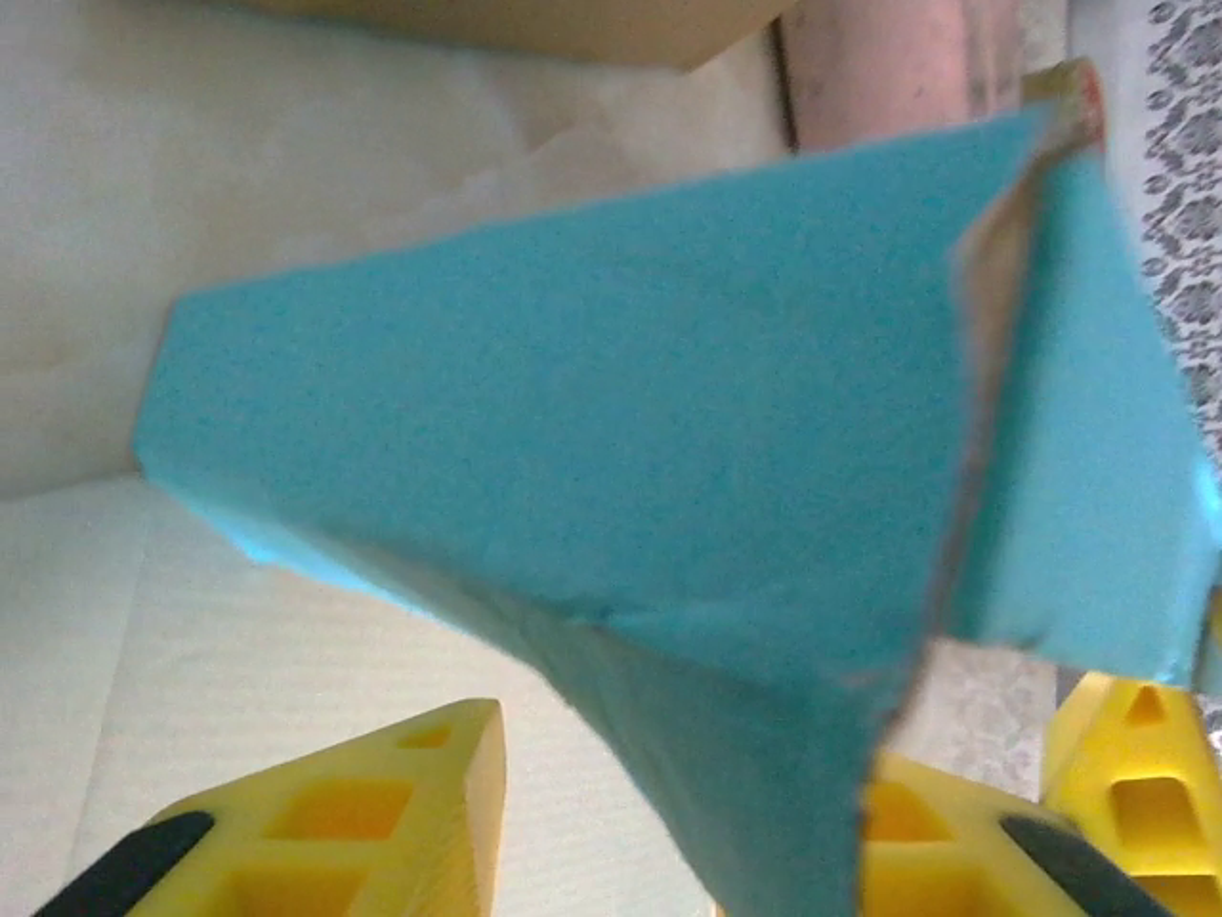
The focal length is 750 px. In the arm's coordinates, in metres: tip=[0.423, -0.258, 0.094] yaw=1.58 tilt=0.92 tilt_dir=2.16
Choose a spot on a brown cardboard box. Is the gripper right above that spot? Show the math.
Brown cardboard box: pixel (680, 33)
Spot straight below the gripper: (314, 639)
Gap right in the picture ≈ 0.079 m
Gap up in the picture ≈ 0.141 m
Picture right, in the arm's axes = (cos(yaw), sin(yaw)) = (cos(1.58), sin(1.58)) = (-0.009, 1.000)
Picture up, in the arm's axes = (-sin(yaw), cos(yaw)) = (-1.000, -0.009)
Move = gap right * picture right + gap up * picture up = 0.079 * (-0.009, 1.000) + 0.141 * (-1.000, -0.009) = (-0.142, 0.078) m
Target = tip + move = (0.423, -0.258) + (-0.142, 0.078) = (0.281, -0.180) m
Length of the move = sqrt((-0.142)^2 + 0.078^2) = 0.162 m
Lined up (within 0.02 m)? 0.162 >= 0.02, so no
